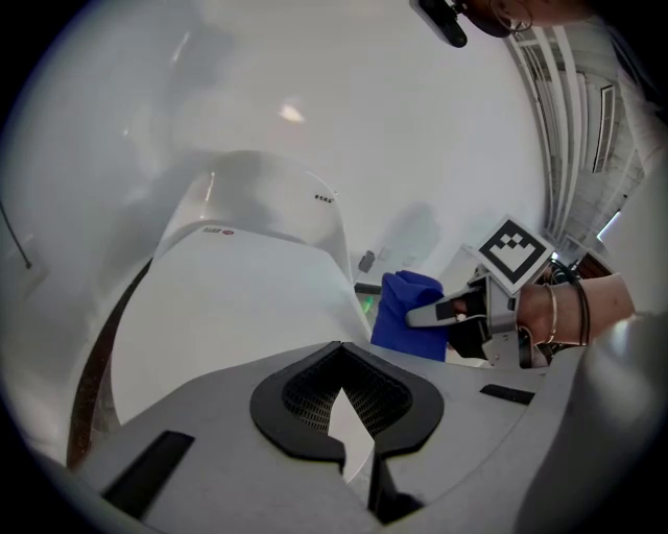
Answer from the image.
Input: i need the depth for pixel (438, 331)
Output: 18 cm
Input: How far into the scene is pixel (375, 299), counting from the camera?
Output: 121 cm
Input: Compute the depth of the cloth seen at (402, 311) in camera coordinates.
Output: 21 cm
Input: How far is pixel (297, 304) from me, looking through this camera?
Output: 25 cm
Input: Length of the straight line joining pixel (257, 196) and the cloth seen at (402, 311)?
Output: 38 cm
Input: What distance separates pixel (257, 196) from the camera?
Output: 33 cm
